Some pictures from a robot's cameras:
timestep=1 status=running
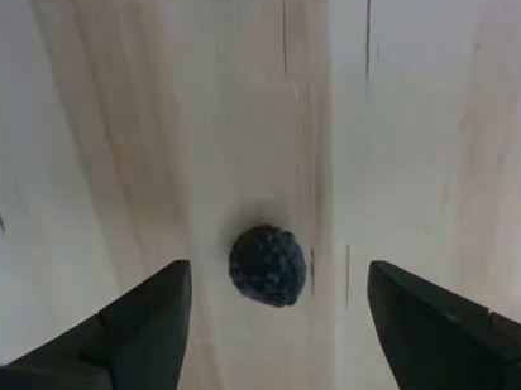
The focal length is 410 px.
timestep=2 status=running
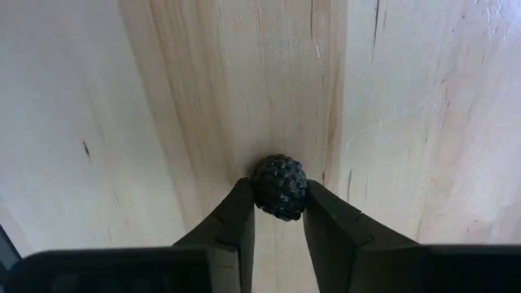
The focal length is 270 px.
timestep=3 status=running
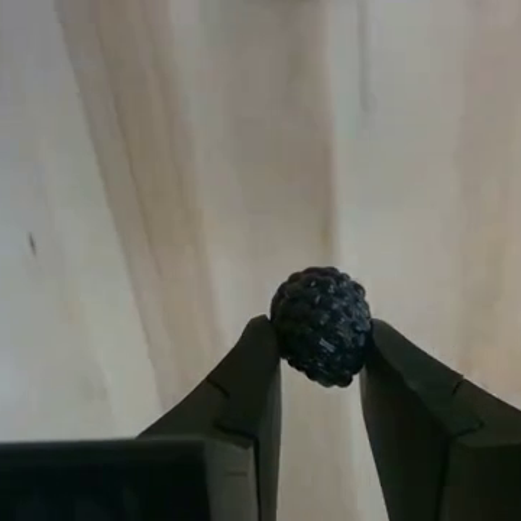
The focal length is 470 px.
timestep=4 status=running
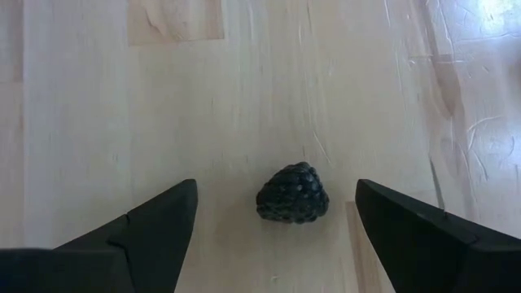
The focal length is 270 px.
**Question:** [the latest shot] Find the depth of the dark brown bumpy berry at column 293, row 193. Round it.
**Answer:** 10 cm

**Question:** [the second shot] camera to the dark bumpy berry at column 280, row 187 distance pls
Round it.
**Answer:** 9 cm

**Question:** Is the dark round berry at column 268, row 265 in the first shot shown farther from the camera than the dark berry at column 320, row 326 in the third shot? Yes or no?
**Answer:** Yes

